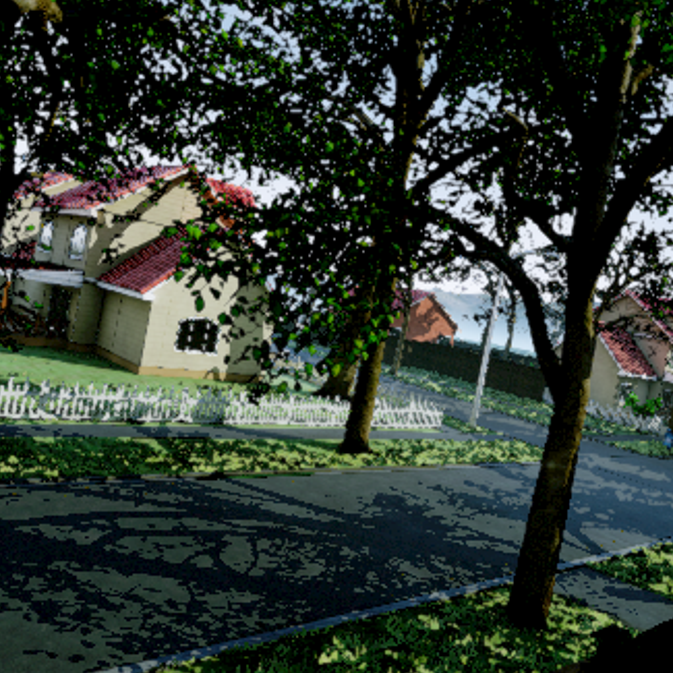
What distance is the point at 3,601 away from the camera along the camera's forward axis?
9322mm

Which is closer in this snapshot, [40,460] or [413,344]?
[40,460]

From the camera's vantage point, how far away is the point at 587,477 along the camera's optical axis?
24.2 metres

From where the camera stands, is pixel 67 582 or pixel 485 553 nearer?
pixel 67 582

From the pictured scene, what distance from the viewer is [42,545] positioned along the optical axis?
1118 centimetres

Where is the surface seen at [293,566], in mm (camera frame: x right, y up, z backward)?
(-710, -4062, -11946)

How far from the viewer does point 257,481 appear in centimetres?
1671

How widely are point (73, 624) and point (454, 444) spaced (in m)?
18.6

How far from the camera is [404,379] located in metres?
46.3

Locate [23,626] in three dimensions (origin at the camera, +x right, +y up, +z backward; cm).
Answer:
(-389, -364, -881)

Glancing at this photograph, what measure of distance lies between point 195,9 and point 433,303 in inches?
2264

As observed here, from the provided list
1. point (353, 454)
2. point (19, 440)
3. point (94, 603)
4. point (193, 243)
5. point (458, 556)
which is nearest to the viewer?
point (193, 243)

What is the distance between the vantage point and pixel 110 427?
62.2 ft

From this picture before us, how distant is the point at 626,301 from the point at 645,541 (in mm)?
38202

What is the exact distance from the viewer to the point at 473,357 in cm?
5160

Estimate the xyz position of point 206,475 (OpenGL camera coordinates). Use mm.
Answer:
(-3078, -3349, -16500)

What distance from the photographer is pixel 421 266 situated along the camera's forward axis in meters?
10.6

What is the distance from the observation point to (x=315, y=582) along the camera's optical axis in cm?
1142

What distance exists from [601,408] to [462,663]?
37.0m

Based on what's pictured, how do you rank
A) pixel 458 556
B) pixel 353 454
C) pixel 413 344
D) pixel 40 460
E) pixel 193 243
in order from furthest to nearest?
pixel 413 344
pixel 353 454
pixel 40 460
pixel 458 556
pixel 193 243

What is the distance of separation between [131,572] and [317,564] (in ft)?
10.7

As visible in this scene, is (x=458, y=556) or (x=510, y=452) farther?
(x=510, y=452)

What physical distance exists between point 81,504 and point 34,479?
1.54 meters
